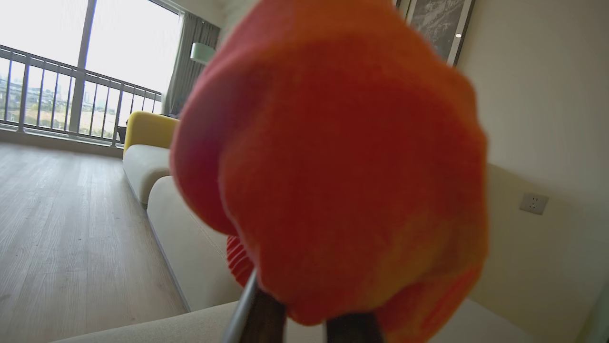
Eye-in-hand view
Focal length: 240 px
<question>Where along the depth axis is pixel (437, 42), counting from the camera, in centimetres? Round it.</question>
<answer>Roughly 123 cm from the viewpoint.</answer>
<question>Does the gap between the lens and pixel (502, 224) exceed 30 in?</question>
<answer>yes</answer>
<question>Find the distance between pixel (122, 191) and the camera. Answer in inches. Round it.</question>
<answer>Maybe 65 in.</answer>
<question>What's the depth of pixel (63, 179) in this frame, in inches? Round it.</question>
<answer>Its depth is about 62 in.</answer>
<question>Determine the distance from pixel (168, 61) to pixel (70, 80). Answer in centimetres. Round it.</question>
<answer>Straight line: 97 cm.</answer>
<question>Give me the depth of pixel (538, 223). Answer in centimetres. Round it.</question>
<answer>91 cm from the camera.</answer>
